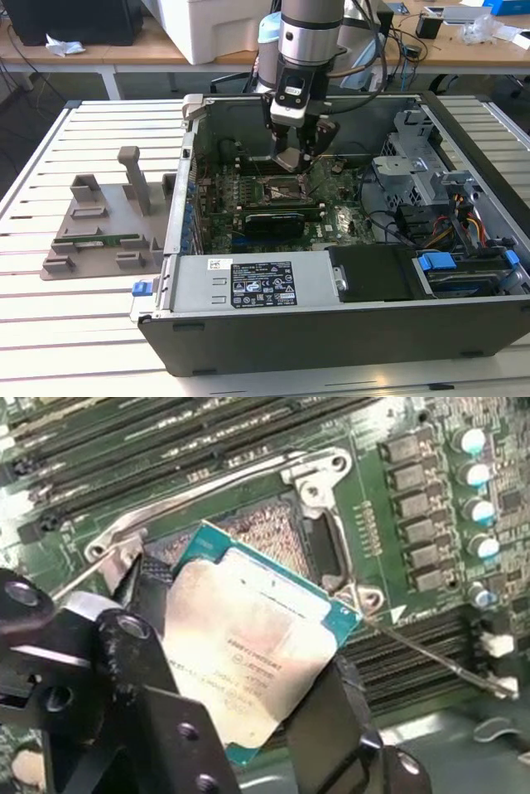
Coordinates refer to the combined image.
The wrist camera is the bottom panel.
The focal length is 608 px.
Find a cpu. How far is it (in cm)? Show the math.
Pixel: (246, 652)
Edges: (168, 588), (304, 693)
Size in pixels = sqrt((304 - 168)**2 + (693 - 588)**2) = 172 px
Real size ~ 4.3 cm
Distance from the camera = focal length * real size / size in pixels = 608 * 4.3 / 172 = 15.2 cm
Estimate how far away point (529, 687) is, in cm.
26.4
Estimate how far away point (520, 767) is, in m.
0.233
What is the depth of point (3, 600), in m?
0.102
